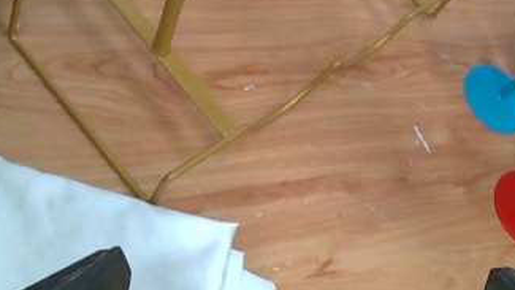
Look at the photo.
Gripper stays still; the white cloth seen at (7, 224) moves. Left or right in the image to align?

right

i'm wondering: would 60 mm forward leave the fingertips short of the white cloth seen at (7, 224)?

Yes

